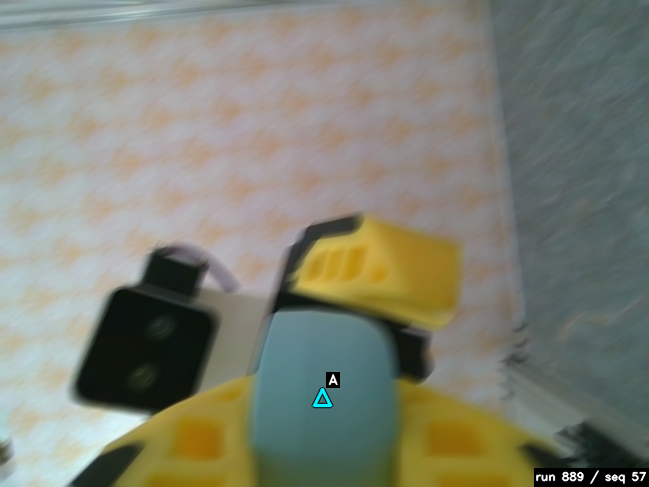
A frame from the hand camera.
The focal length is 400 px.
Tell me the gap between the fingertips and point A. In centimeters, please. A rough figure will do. Approximately 3 cm.
